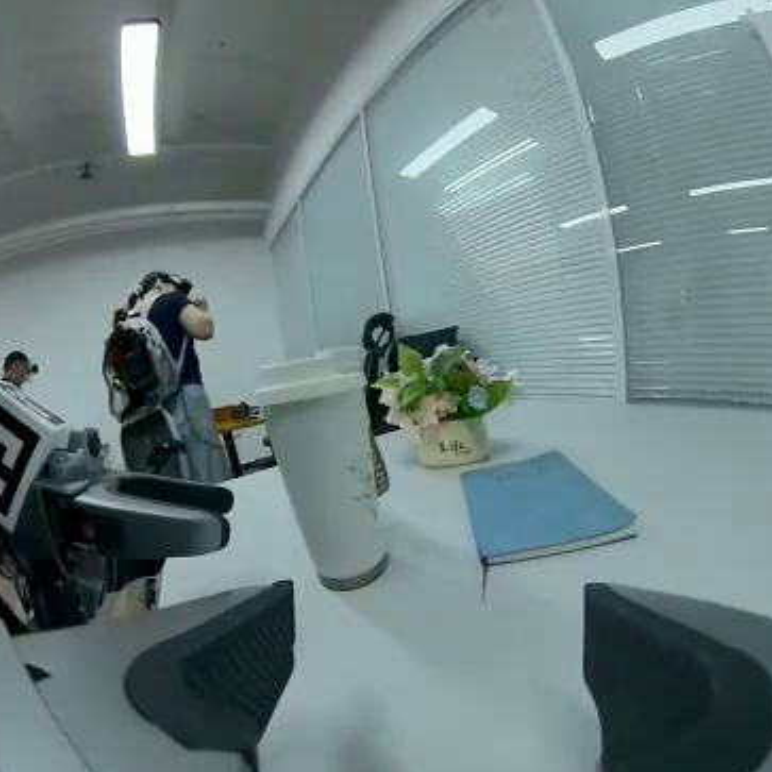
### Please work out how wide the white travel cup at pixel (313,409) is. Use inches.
2.7in

